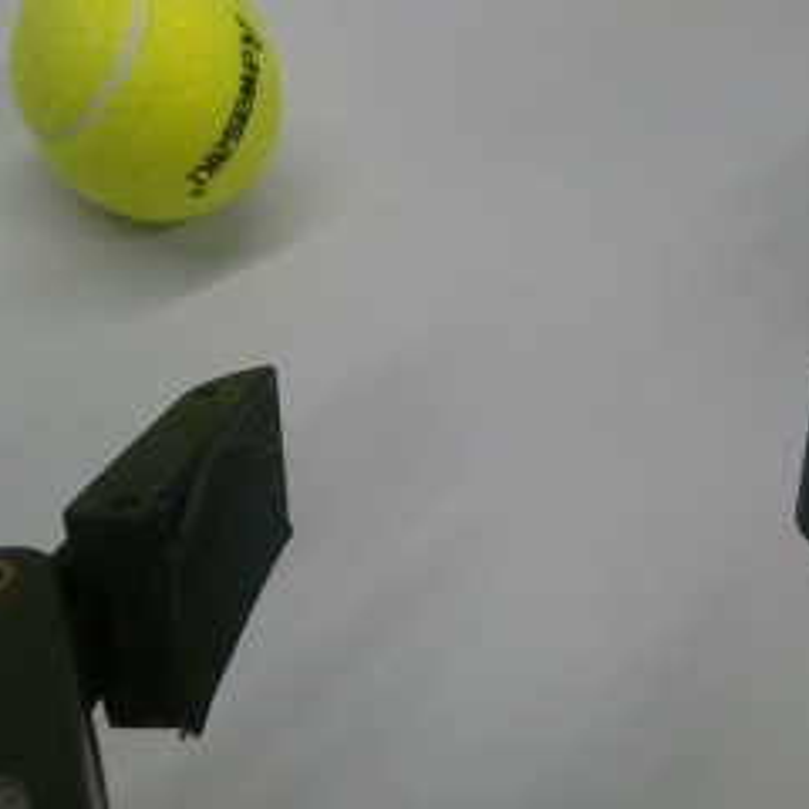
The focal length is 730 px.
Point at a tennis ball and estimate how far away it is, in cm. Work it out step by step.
Position in the image: (143, 75)
Edges: (21, 111), (278, 111)
Size in pixels = 278 - 21 = 257 px
Physical size: about 6.0 cm
Distance from the camera = focal length * physical size / size in pixels = 730 * 6.0 / 257 = 17.0 cm
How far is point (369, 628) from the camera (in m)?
0.176
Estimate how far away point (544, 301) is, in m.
0.245
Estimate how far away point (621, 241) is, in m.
0.271
